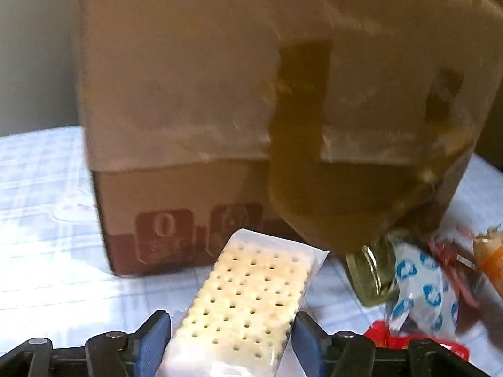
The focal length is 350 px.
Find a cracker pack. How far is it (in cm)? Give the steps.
Pixel: (237, 321)
Edges: (191, 303), (287, 341)
Apparent size = sqrt((287 - 191)^2 + (341 - 303)^2) = 103 px
Actual size: about 4.4 cm
Depth = focal length * actual size / apparent size = 350 * 4.4 / 103 = 15.0 cm
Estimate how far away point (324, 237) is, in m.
0.198
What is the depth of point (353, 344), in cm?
9.2
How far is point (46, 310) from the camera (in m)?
0.195
